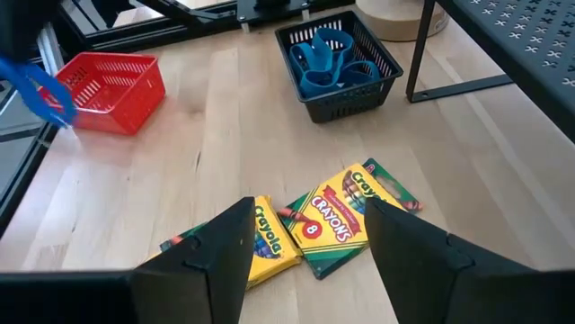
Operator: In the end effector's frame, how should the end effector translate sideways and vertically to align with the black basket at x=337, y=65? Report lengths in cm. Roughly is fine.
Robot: right: 5 cm, up: 4 cm
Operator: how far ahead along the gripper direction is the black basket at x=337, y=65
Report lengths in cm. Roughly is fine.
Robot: ~28 cm
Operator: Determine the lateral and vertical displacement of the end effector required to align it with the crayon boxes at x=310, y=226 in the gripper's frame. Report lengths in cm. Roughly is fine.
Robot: right: 1 cm, down: 9 cm
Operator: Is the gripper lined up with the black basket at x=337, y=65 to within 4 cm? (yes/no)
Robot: no
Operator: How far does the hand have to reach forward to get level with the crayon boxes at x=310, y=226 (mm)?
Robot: ~130 mm
